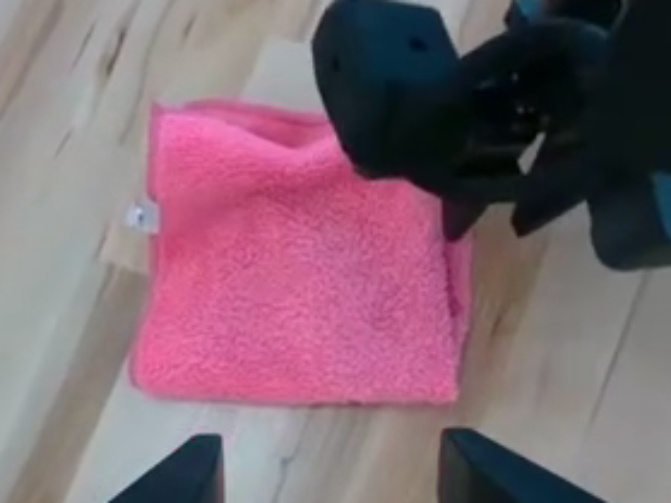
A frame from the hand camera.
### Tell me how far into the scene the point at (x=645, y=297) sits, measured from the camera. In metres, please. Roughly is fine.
It's 0.37 metres away.

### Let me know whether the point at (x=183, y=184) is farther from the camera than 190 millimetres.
yes

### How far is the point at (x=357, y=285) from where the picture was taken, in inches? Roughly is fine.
The depth is 14 inches.

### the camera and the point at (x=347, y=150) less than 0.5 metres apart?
yes

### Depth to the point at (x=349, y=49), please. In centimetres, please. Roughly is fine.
The depth is 26 centimetres.

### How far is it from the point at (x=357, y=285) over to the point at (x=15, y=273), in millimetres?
I'd say 187 millimetres.

